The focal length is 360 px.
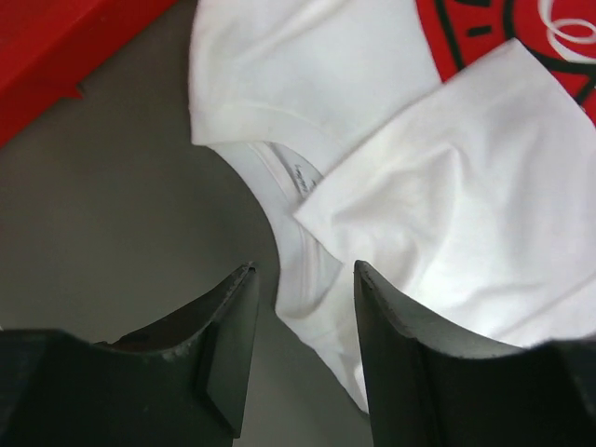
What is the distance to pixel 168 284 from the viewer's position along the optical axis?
0.284 meters

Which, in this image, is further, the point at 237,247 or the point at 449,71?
the point at 237,247

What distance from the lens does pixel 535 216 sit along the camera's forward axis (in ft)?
0.796

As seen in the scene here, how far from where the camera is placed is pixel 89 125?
10.35 inches

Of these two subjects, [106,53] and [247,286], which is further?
[106,53]

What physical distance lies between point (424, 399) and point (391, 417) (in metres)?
0.029

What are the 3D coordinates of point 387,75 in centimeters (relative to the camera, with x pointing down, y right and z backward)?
(-9.6, 5.5, -23.6)

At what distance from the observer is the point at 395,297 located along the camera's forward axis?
102 millimetres

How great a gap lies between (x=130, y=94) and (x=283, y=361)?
23.1 cm

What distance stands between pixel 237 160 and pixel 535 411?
9.30 inches

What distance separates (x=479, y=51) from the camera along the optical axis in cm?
22.9

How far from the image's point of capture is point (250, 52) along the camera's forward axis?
23.4 cm

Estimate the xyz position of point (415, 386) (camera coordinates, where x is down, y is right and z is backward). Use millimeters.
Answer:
(29, 20, -63)

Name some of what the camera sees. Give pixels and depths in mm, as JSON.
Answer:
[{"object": "white tee", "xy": [484, 214], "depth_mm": 247}]

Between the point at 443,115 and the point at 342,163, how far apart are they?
7.3cm

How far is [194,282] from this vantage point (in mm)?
281

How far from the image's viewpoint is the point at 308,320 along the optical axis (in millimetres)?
263
